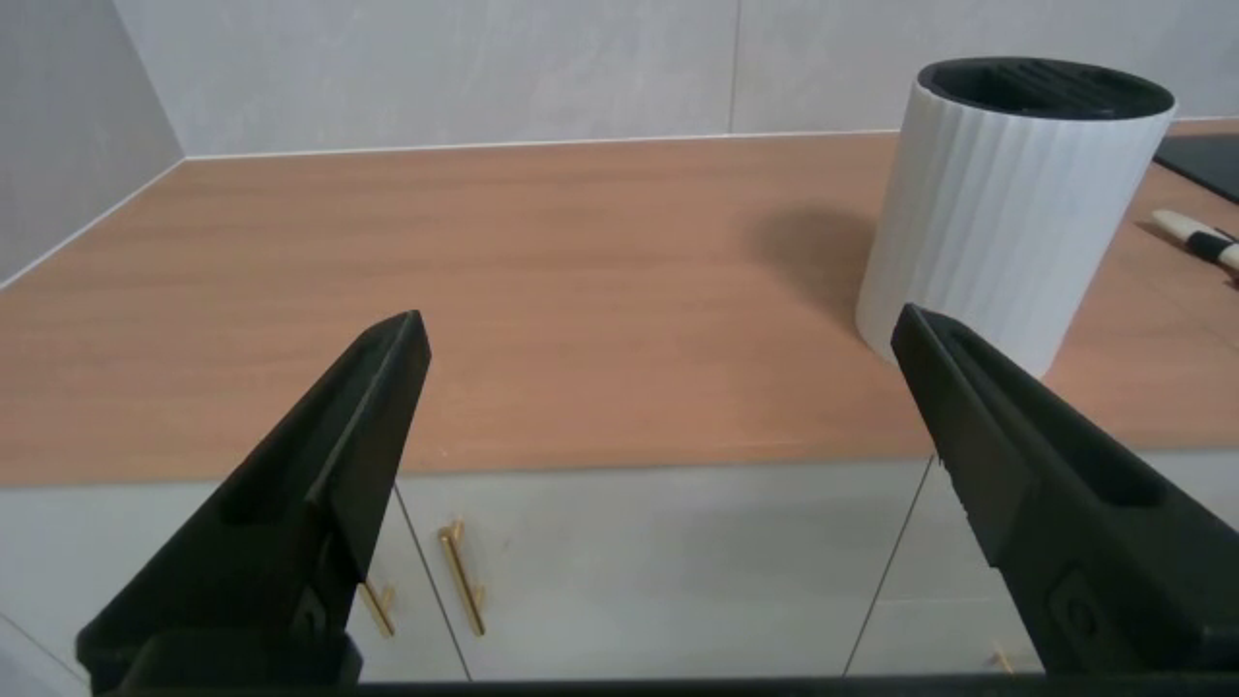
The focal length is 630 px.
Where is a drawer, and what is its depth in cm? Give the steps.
Position in the image: (690, 572)
Opposite edges: (435, 580), (884, 567)
Size in pixels = √((884 - 435)² + (580 - 567)²) = 449 px
True size ≈ 39.1 cm
Depth = focal length × true size / size in pixels = 630 × 39.1 / 449 = 54.9 cm
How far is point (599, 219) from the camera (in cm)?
71.4
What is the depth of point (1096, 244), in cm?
39.7
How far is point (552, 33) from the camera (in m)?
0.826
